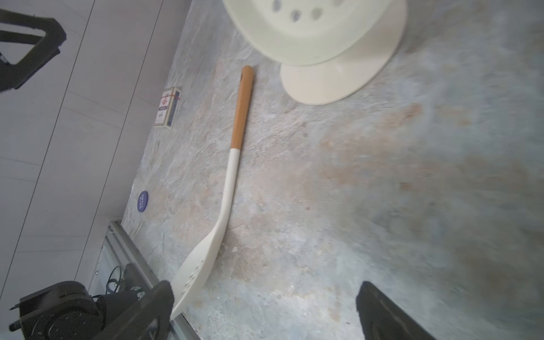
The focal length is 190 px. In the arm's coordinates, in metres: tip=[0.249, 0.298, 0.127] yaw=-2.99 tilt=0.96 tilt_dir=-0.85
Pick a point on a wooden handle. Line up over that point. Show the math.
Wooden handle: at (246, 80)
Spot straight below the gripper: (338, 267)
Offset right in the image ≈ -0.104 m
Offset up in the image ≈ 0.241 m
Image right, in the arm's axes = (cos(yaw), sin(yaw)) = (cos(-2.99), sin(-2.99)) = (-0.989, -0.151)
Image up, in the arm's axes = (-sin(yaw), cos(yaw)) = (0.151, -0.989)
Move = offset right × image right + offset up × image up = -0.104 × (-0.989, -0.151) + 0.241 × (0.151, -0.989) = (0.139, -0.223) m
Goal = tip + move = (0.249, 0.298) + (0.139, -0.223) = (0.388, 0.075) m
Distance to move = √(0.139² + (-0.223)²) = 0.263 m
Lined up before the move (within 0.02 m)? 0.263 ≥ 0.02, so no
